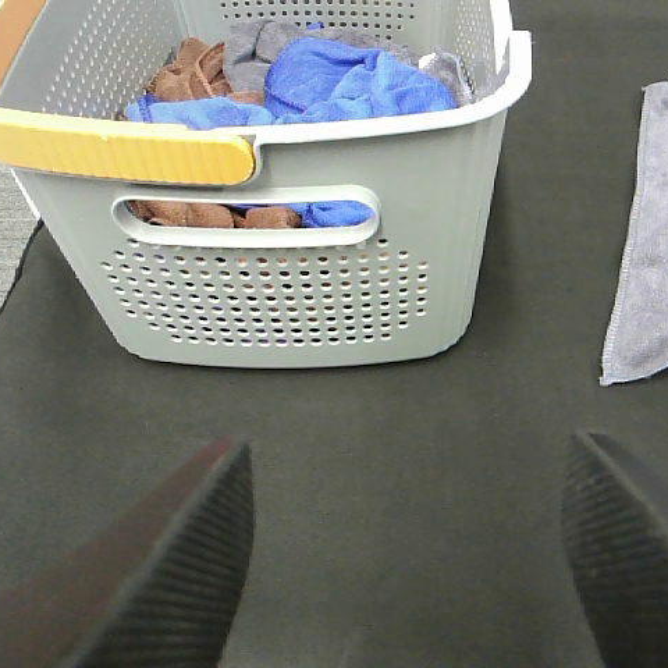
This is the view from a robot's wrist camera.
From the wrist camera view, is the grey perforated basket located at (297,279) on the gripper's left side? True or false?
true

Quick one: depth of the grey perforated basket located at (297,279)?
The camera depth at the grey perforated basket located at (297,279) is 0.351 m.

